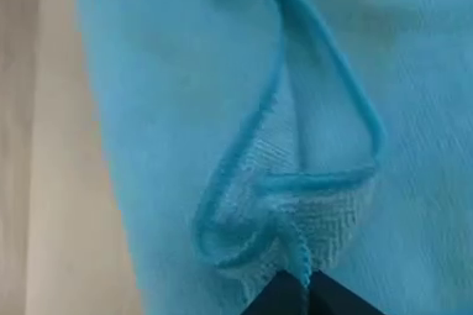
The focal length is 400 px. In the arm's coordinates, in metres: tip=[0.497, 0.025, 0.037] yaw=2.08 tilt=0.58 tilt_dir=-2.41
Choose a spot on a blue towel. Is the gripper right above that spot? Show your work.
Blue towel: pixel (392, 140)
Where the gripper would land: (305, 290)
Offset right in the picture ≈ 0.036 m
Offset up in the picture ≈ 0.058 m
Picture right, in the arm's axes = (cos(yaw), sin(yaw)) = (cos(2.08), sin(2.08)) = (-0.487, 0.873)
Picture up, in the arm's axes = (-sin(yaw), cos(yaw)) = (-0.873, -0.487)
Move = offset right · picture right + offset up · picture up = 0.036 · (-0.487, 0.873) + 0.058 · (-0.873, -0.487) = (-0.068, 0.003) m
Target = tip + move = (0.497, 0.025) + (-0.068, 0.003) = (0.429, 0.028) m
Length of the move = √((-0.068)² + 0.003²) = 0.068 m
Lined up (within 0.02 m)? 0.068 ≥ 0.02, so no
